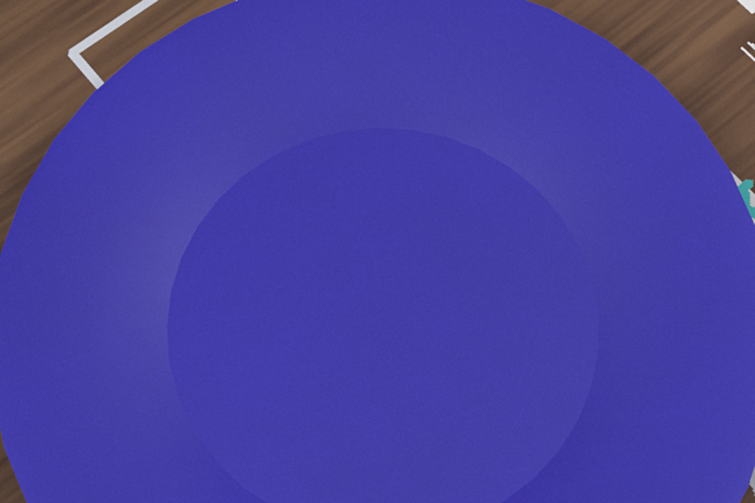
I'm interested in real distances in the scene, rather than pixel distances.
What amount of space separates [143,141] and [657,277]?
129mm

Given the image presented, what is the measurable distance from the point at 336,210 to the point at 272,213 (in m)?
0.02

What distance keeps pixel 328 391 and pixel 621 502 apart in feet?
0.23

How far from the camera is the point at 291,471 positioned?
1.021ft

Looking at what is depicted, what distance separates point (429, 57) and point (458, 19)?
0.01 m

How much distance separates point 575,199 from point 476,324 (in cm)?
4.0

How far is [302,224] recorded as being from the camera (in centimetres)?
33.5

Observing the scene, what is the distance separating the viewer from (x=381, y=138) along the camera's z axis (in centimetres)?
34.4

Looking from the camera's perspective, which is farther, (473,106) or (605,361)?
(473,106)

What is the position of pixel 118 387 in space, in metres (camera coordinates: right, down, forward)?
(-0.059, 0.031, 0.313)

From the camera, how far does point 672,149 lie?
0.33 metres

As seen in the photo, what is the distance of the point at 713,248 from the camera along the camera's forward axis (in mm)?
323

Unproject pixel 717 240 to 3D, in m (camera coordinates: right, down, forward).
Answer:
(0.081, -0.003, 0.324)

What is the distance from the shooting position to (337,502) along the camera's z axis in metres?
0.31

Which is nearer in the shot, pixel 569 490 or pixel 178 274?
pixel 569 490

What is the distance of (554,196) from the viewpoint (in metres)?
0.34

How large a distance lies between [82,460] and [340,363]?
0.06 meters

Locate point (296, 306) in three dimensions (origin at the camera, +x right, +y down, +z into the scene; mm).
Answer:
(-20, 13, 327)

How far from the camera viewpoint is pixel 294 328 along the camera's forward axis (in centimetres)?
32.4

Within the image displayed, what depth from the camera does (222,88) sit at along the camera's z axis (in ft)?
1.12

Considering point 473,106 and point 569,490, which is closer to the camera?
point 569,490
